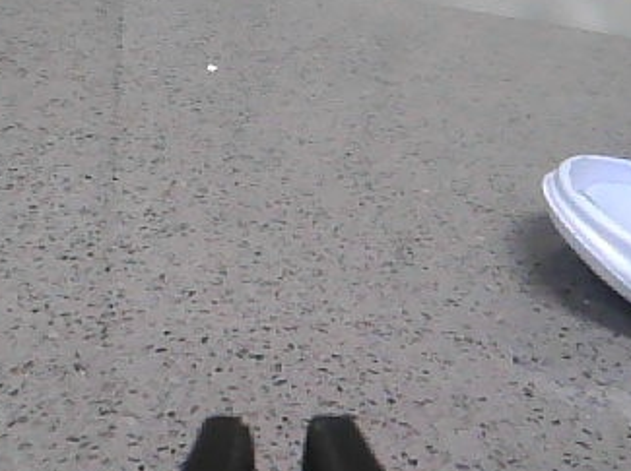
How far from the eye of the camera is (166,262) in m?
0.288

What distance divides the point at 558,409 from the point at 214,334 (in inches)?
3.67

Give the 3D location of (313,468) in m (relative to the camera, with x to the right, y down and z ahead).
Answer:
(0.000, 0.024, 0.099)

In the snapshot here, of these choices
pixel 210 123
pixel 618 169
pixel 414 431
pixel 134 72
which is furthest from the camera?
pixel 134 72

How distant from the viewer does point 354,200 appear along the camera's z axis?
345mm

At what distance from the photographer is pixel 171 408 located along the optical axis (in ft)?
0.757

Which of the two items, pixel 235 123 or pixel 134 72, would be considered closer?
pixel 235 123

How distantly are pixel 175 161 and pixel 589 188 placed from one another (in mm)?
146

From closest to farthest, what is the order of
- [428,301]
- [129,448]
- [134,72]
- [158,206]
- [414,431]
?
1. [129,448]
2. [414,431]
3. [428,301]
4. [158,206]
5. [134,72]

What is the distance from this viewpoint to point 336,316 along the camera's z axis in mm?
277

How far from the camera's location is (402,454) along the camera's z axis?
231mm

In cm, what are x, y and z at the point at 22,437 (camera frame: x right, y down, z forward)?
(-6.6, 4.5, 21.4)

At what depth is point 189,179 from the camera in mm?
339

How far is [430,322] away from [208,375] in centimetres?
7.3

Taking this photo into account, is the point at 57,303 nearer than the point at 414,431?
No

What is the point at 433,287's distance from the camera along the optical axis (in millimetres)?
302

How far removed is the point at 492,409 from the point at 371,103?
21.5 centimetres

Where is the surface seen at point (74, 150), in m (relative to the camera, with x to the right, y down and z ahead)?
(-0.087, -0.031, 0.344)

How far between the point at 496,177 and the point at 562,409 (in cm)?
14.7

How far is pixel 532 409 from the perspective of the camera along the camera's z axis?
0.836 ft

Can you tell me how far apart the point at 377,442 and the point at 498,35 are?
387 mm

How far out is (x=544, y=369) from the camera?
27.3cm

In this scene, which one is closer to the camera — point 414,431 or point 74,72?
point 414,431
